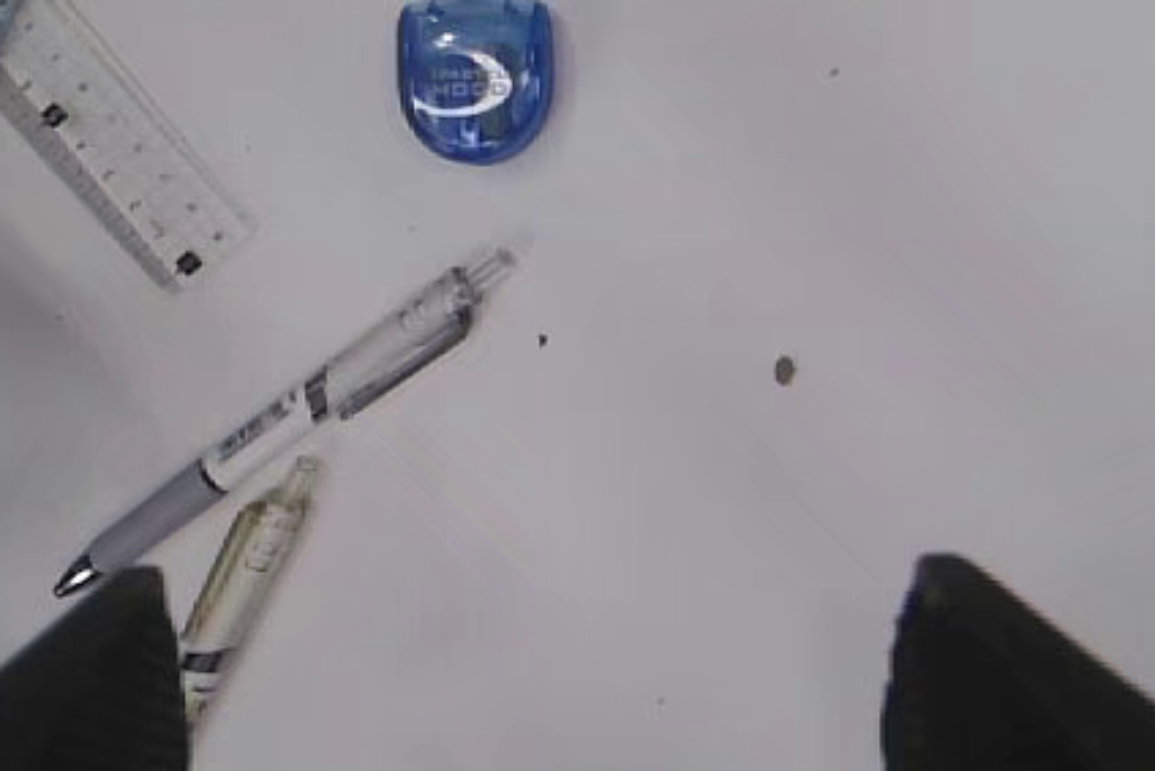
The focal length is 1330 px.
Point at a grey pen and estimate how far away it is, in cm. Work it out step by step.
Pixel: (434, 322)
Opposite edges: (64, 595), (513, 263)
Size in the image = sqrt((513 - 64)**2 + (595 - 263)**2) = 558 px
True size ~ 15.0 cm
Distance = focal length * true size / size in the image = 1330 * 15.0 / 558 = 35.8 cm
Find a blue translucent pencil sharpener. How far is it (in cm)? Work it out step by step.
Pixel: (475, 50)
Opposite edges: (401, 80), (554, 80)
Size in the image = 554 - 401 = 153 px
True size ~ 3.6 cm
Distance = focal length * true size / size in the image = 1330 * 3.6 / 153 = 31.3 cm
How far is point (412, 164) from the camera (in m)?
0.337
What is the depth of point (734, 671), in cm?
33.6
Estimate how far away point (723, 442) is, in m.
0.332
